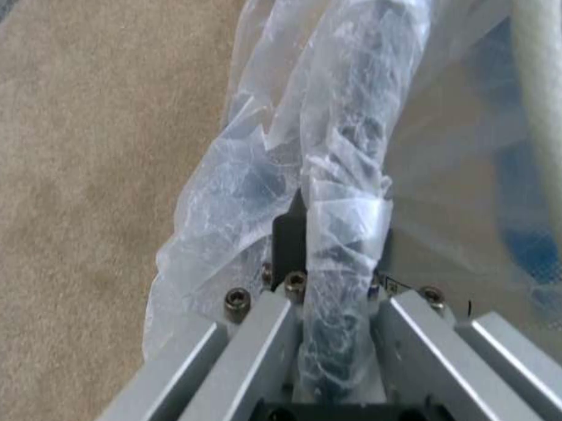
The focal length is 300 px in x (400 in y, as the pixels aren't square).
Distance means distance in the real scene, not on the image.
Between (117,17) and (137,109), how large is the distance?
0.434ft

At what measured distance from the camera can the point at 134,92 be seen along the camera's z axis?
434 millimetres

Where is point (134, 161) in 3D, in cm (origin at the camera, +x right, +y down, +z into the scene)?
(-20.4, -5.1, 41.2)

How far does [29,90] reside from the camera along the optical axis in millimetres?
425

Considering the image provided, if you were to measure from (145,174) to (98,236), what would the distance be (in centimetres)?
8.5

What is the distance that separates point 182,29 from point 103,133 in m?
0.171

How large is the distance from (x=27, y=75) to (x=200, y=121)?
259mm

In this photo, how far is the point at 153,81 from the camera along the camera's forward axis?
441 millimetres

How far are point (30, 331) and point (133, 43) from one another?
329 mm

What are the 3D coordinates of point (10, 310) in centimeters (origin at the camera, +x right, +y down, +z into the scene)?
(-33.5, 9.4, 36.4)

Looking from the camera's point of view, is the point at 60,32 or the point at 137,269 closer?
the point at 137,269

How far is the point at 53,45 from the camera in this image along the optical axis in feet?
1.449

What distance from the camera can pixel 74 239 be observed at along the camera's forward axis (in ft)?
1.262

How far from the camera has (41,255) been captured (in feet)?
1.242

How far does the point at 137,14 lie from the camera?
1.526 ft

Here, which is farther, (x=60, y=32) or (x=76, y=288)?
(x=60, y=32)

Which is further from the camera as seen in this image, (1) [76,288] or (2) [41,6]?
(2) [41,6]

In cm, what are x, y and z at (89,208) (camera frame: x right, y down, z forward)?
(-25.6, -0.3, 39.4)

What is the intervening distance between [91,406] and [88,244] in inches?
5.86

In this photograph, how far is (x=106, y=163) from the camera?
40.8cm

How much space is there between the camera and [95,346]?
1.181ft
